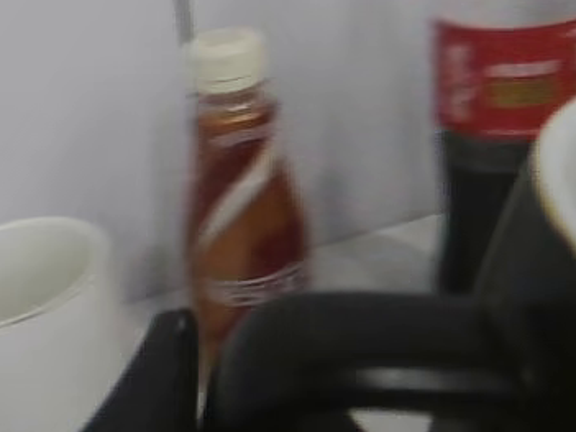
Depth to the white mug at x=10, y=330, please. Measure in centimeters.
I'd estimate 28.9 cm.
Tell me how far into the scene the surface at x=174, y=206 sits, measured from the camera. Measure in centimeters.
Approximately 44.0 cm.
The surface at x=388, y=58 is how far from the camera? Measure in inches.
The camera is 17.9 in from the surface at x=388, y=58.
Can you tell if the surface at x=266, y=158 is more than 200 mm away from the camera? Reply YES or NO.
YES
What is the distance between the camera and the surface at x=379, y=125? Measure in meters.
It's 0.471 m away.
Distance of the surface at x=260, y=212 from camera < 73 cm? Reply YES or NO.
YES
